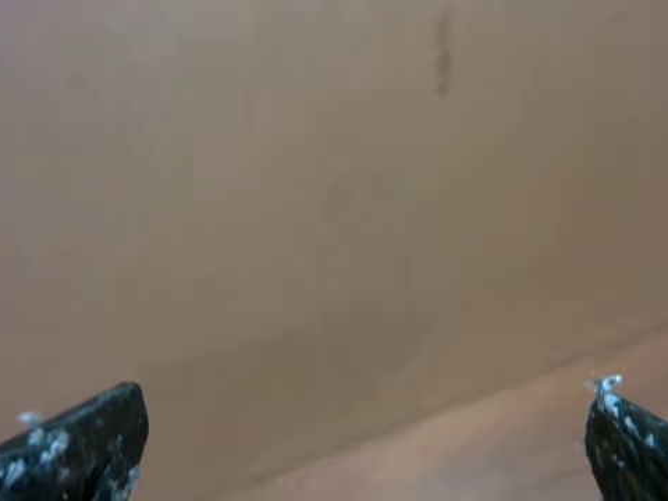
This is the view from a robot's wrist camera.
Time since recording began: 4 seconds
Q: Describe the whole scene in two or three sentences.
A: A blurry, plain brownish surface fills most of the view, with a slanting edge near the bottom and a paler pinkish-tan area below it. Two dark gripper fingertips with whitish flecks poke in at the lower left and lower right corners, with nothing held between them.
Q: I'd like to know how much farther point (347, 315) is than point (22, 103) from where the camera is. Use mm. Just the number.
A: 199
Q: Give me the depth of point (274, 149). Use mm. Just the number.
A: 460
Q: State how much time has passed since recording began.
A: 4 seconds
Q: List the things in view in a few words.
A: Two dark gripper fingertips, a blurry brown surface, a paler area below it
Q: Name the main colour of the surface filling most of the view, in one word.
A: Brown
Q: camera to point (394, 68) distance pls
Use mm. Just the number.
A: 449
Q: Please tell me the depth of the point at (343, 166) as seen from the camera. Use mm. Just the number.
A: 488
